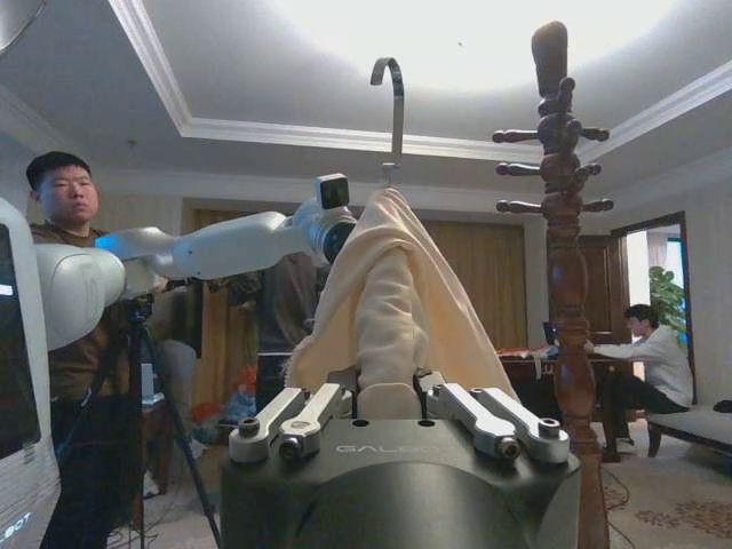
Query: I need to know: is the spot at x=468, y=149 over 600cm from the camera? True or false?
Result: False
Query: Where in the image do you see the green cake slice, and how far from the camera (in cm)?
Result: Green cake slice not visible
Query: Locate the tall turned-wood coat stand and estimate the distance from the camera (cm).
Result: x=561, y=229, 100cm
